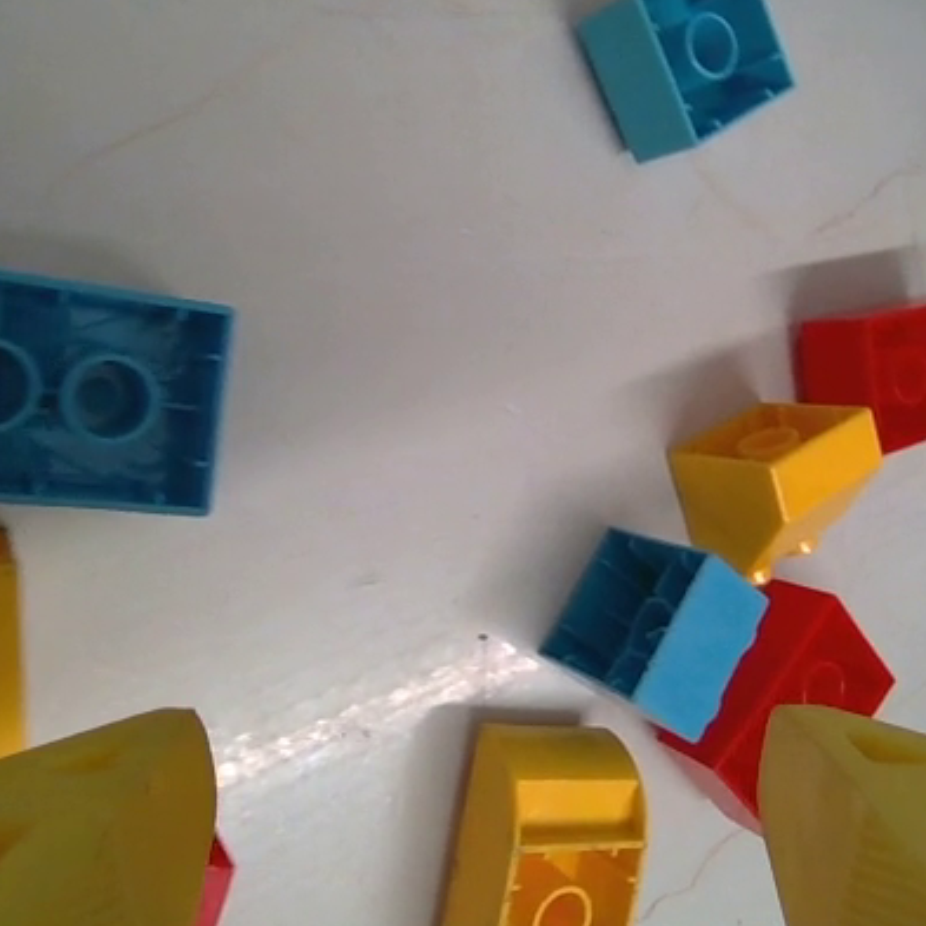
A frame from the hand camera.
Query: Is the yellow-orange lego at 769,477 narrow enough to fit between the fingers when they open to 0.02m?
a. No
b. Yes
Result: a
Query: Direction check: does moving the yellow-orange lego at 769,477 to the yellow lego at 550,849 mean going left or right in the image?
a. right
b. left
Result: b
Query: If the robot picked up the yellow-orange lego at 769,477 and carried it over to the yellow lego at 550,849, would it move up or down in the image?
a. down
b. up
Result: a
